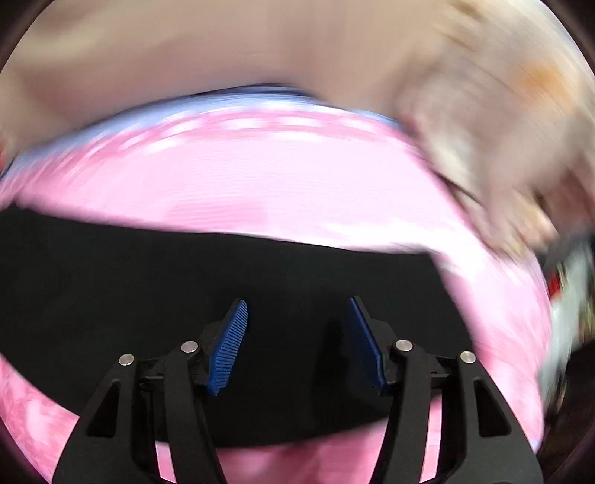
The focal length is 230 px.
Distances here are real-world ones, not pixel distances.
The distance of the spot at pixel [351, 135] from the spot at pixel [185, 186] is about 232 millimeters.
Measured from the camera, the spot at pixel [334, 69] is 293 millimeters away.
The spot at pixel [266, 290] is at a depth of 144 millimeters.
The spot at pixel [351, 135] sits 297 millimeters from the camera.
Comparing how far the spot at pixel [185, 186] and the spot at pixel [250, 101] are from the camera, the nearer is the spot at pixel [185, 186].
A straight line from the spot at pixel [147, 172] to the spot at pixel [250, 101] would be 230 millimeters long.
The distance separating the spot at pixel [465, 322] and the spot at pixel [266, 290] is roughly 159 millimeters.
